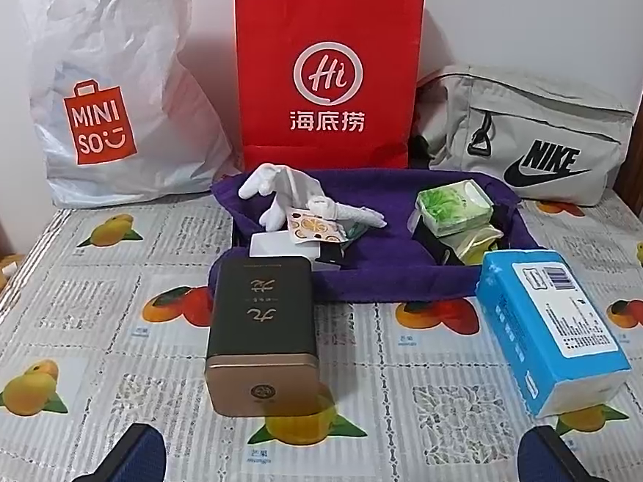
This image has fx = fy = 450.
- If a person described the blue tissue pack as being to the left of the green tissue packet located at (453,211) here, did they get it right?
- no
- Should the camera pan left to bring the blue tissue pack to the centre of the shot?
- no
